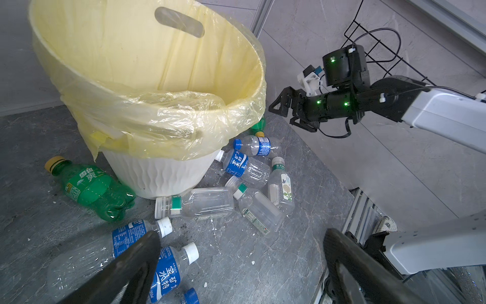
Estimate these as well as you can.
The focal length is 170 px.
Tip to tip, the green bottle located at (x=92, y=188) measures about 162 mm.
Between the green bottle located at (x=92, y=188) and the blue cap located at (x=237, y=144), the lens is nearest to the green bottle.
